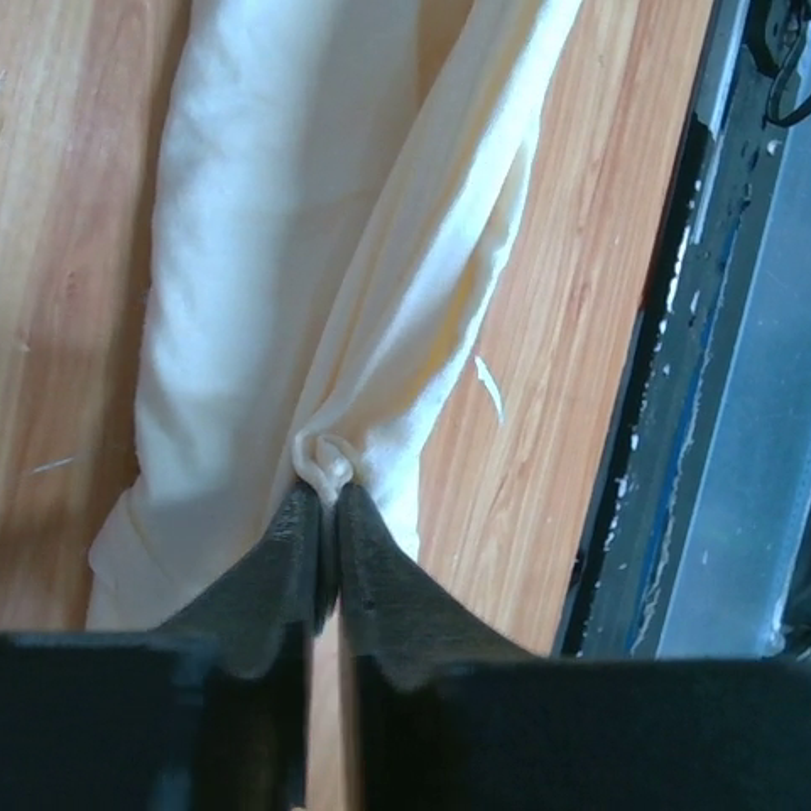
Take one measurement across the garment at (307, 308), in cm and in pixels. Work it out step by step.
Physical size ≈ 6.4 cm
Edges: (152, 275), (471, 343)
Size in the image = √((471 − 152)² + (343 − 275)²) = 326 px
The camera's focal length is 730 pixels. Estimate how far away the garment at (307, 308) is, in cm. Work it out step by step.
Depth = focal length × physical size ÷ size in the image = 730 × 6.4 ÷ 326 = 14.3 cm
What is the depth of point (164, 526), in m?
0.15
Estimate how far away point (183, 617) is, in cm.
8.2
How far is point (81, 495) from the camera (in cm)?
14.5
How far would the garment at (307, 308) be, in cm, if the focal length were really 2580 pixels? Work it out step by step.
Depth = focal length × physical size ÷ size in the image = 2580 × 6.4 ÷ 326 = 50.7 cm
